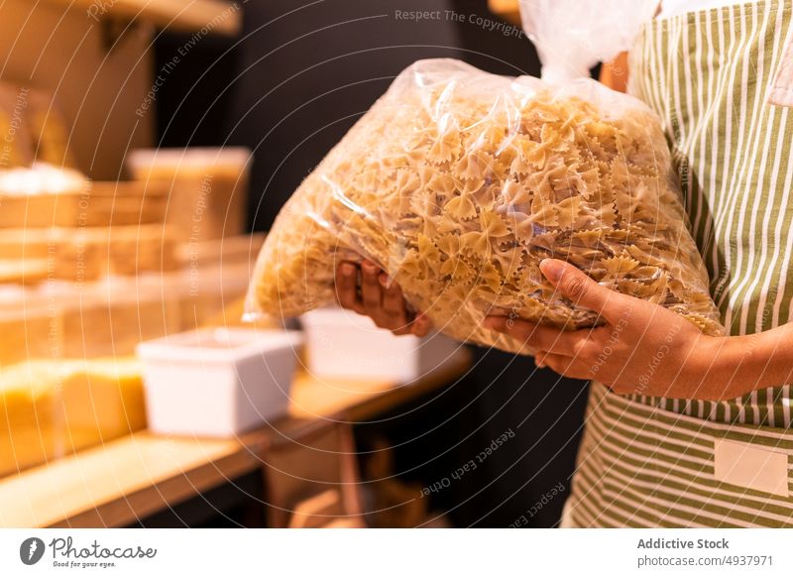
### Pick the nearer of the white plastic container located at [217, 380] and the surface at [672, 426].
The surface at [672, 426]

### need distance the white plastic container located at [217, 380] to the surface at [607, 103]
About 30 inches

### At what distance from the camera does the crinkled plastic appear?
About 38 inches

### how far is it the crinkled plastic located at [490, 206] to the surface at [509, 282]
About 3 inches

### Give me the depth of the surface at [607, 103].
About 39 inches

### What distance is the surface at [509, 282] from the camera at?
About 39 inches

### Please tell me the depth of the surface at [521, 174] as seen from the camera.
About 37 inches

